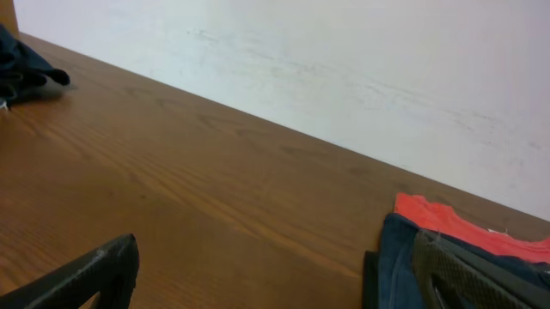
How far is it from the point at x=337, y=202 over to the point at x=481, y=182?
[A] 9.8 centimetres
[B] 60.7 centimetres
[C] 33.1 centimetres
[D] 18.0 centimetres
C
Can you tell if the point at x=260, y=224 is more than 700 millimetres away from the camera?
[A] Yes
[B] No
B
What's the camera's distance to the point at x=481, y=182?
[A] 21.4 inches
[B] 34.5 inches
A
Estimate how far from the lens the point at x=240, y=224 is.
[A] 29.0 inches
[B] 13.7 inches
B
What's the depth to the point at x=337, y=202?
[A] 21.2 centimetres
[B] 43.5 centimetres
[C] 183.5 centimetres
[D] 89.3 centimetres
B
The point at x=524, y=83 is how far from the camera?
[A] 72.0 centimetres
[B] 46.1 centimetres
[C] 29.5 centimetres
B
